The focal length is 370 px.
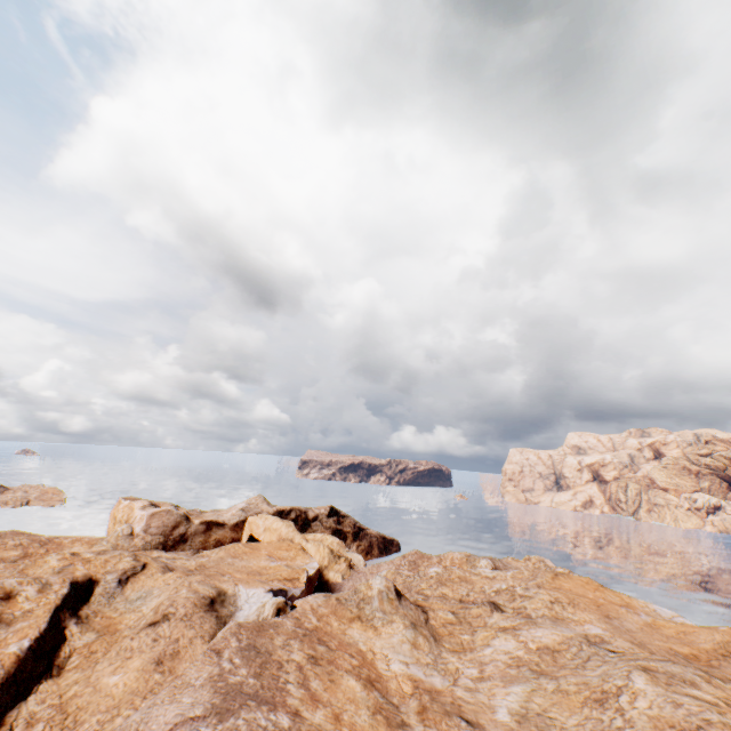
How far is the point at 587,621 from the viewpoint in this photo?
25906mm

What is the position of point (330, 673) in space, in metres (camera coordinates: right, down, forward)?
(-1.74, 15.40, 18.28)

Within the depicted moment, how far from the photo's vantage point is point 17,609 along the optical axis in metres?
23.0

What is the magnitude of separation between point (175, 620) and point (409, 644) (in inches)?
560

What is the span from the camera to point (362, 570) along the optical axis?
48062 mm

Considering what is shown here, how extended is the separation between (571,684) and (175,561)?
35.9 meters

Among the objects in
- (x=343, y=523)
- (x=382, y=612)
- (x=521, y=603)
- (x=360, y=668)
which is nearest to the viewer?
(x=360, y=668)

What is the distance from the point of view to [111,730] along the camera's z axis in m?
16.1

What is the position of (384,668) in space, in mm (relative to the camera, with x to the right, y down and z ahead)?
(1039, 16710, 20141)

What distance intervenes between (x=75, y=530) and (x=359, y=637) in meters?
80.7

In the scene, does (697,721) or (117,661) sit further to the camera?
(117,661)

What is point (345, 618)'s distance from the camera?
2447 centimetres

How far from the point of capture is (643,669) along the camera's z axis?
17.8 metres

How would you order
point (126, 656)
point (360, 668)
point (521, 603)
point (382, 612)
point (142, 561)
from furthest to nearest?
1. point (142, 561)
2. point (521, 603)
3. point (382, 612)
4. point (126, 656)
5. point (360, 668)

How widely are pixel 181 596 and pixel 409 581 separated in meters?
22.5

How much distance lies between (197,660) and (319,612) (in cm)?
887

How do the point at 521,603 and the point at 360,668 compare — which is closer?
the point at 360,668

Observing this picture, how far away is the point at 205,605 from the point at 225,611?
141 cm

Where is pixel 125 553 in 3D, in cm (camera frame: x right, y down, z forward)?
(-2177, 1701, 3309)

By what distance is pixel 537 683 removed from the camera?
1894cm

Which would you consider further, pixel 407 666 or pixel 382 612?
pixel 382 612

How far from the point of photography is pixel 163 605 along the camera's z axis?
23453mm

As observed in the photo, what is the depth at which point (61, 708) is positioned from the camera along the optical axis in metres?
17.6
